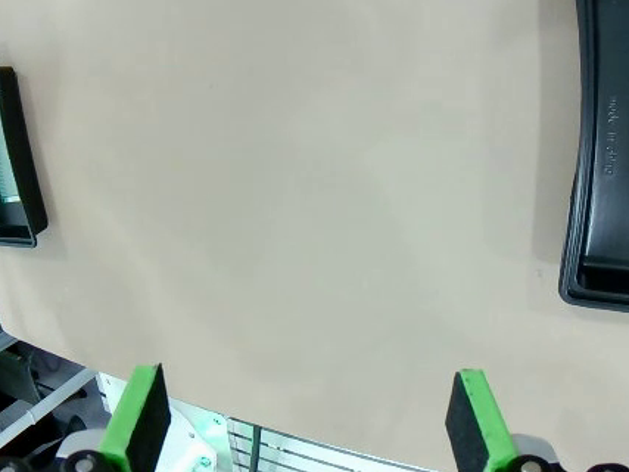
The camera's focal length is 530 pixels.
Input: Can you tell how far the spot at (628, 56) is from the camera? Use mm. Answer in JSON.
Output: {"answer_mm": 237}
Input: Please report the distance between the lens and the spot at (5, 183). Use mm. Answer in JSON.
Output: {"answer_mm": 497}
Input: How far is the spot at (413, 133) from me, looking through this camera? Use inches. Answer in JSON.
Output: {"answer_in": 12.2}
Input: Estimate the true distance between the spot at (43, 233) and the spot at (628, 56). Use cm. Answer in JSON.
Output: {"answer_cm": 52.7}
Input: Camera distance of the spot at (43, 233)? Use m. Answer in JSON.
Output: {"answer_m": 0.496}
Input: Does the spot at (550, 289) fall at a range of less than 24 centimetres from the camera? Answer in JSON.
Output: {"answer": false}
